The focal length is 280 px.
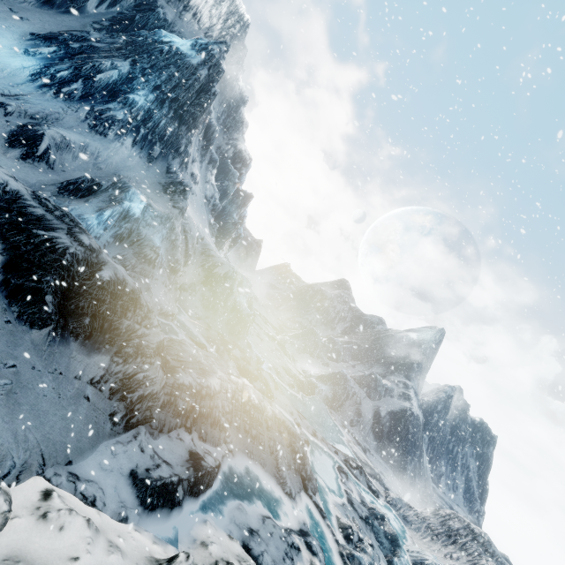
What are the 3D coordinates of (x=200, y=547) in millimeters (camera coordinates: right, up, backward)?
(-2158, -7010, -7465)

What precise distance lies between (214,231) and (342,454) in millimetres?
28540

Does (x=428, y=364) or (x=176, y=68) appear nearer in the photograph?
(x=176, y=68)

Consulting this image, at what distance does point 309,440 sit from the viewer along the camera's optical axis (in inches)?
941

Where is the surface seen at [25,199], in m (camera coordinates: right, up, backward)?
(-8.07, 2.62, -8.86)

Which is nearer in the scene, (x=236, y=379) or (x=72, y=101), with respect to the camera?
(x=236, y=379)

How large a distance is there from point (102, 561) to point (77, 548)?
0.51m

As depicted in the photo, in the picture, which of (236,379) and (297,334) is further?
(297,334)

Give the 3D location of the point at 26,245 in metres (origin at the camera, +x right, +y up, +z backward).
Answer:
(-7.23, 1.03, -7.96)

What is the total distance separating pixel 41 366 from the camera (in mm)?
7094

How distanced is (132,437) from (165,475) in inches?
59.2

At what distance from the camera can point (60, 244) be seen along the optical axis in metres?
8.62

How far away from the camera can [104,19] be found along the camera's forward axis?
2462cm

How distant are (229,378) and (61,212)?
10327 millimetres

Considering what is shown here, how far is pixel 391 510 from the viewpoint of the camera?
28.1 m

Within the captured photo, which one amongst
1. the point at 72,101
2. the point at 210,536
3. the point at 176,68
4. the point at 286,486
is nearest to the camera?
the point at 210,536

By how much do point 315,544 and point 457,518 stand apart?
26617mm

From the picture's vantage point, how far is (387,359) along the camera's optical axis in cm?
7081

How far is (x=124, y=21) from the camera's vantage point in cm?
2523

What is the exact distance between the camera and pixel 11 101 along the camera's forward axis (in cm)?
1750

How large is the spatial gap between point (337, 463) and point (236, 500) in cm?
1789

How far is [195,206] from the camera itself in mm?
31250

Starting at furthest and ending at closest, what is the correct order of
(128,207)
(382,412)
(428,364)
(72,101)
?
(428,364) → (382,412) → (72,101) → (128,207)
